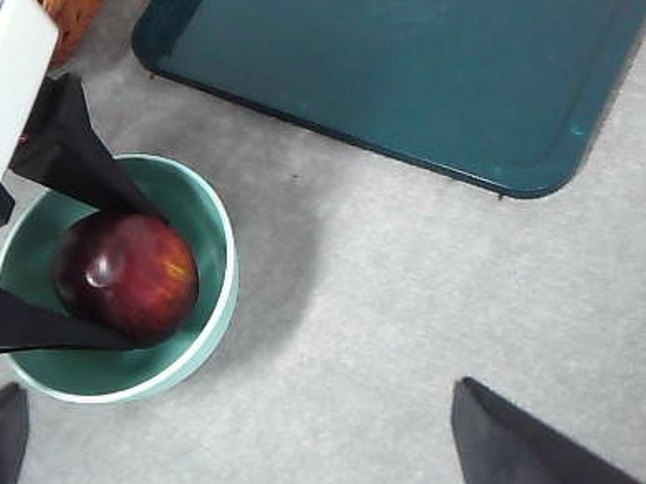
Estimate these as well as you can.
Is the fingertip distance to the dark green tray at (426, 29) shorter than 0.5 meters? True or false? true
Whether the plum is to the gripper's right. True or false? false
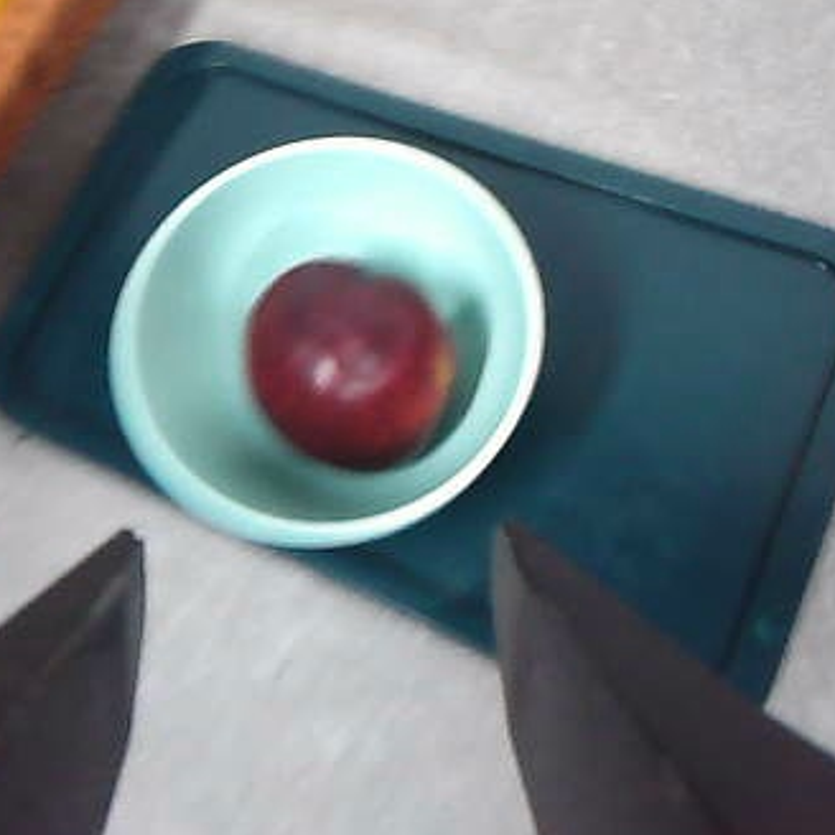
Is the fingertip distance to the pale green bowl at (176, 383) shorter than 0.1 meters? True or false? false
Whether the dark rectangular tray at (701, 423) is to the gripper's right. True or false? true
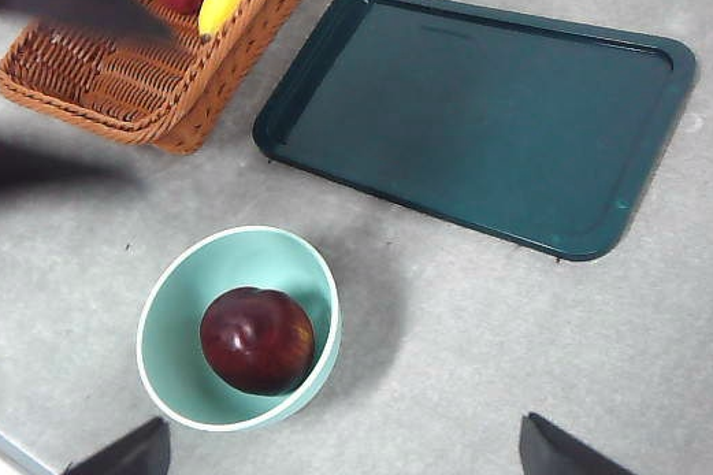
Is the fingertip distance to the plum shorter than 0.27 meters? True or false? true
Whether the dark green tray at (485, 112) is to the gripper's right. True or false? true
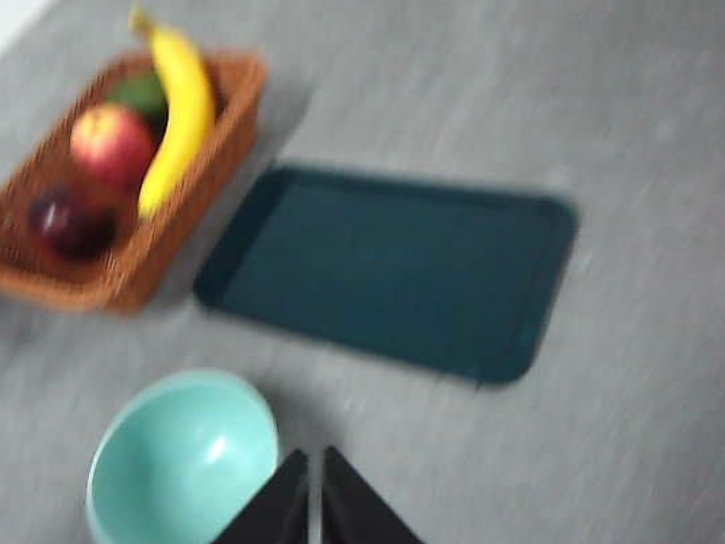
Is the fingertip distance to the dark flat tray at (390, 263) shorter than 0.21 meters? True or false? false
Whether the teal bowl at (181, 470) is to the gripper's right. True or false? false
